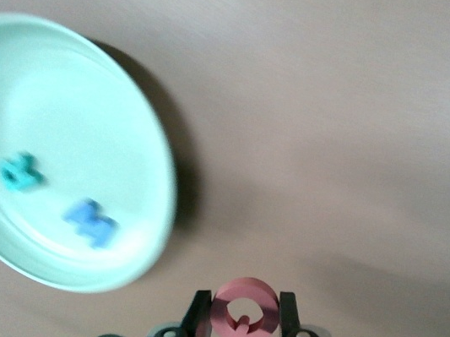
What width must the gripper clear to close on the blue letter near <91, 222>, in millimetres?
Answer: Looks like 25 millimeters.
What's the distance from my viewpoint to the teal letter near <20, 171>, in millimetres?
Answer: It's roughly 256 millimeters from the lens.
